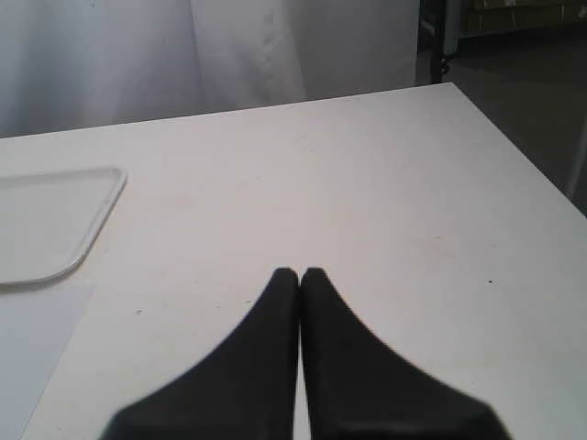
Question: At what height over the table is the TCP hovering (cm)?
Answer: I'd estimate 16.8 cm.

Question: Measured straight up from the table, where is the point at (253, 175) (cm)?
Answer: It's 0.0 cm up.

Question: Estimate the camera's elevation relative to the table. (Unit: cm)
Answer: It's 26.3 cm up.

